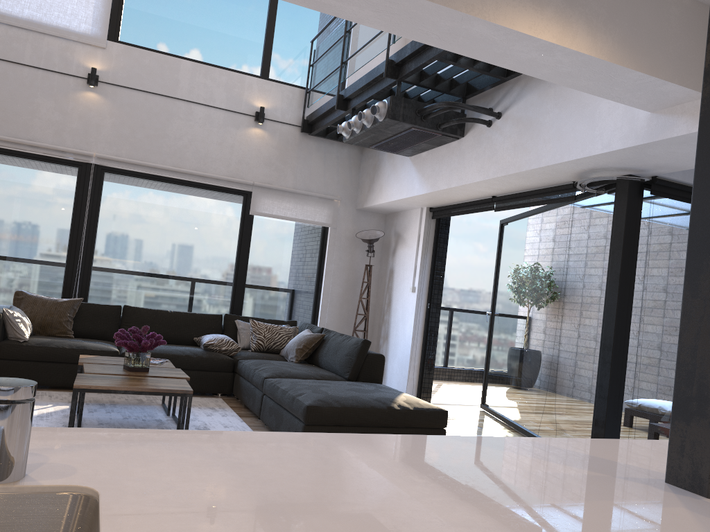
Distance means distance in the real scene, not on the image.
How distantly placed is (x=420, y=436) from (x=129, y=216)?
5.61 meters

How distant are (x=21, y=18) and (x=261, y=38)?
236cm

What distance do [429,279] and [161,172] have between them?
3.01 metres

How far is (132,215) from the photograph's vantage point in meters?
6.37

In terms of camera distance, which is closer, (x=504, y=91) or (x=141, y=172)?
(x=504, y=91)

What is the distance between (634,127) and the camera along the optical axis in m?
3.52

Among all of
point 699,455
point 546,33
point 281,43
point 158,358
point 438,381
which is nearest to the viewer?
point 699,455

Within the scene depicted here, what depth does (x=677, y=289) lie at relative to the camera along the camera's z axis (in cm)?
439

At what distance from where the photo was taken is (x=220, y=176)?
659 cm

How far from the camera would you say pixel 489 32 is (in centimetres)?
267

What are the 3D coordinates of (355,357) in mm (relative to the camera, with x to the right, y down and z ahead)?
(3, 653, 4910)

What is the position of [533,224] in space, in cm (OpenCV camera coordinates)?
(169, -48, 580)

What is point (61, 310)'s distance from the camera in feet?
17.9

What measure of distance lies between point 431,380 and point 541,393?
1.56 metres

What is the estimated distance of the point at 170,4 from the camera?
6.48 m

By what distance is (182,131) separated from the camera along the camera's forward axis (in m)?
6.47

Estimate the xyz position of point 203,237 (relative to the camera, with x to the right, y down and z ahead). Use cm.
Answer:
(-164, -41, 665)

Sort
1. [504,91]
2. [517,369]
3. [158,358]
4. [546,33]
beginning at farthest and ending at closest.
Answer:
[517,369]
[158,358]
[504,91]
[546,33]

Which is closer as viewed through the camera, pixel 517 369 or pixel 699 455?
pixel 699 455

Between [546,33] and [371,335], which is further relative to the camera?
[371,335]

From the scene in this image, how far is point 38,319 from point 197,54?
3.21m

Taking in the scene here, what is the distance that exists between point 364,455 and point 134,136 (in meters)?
5.86

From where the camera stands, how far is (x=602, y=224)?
4.49 metres
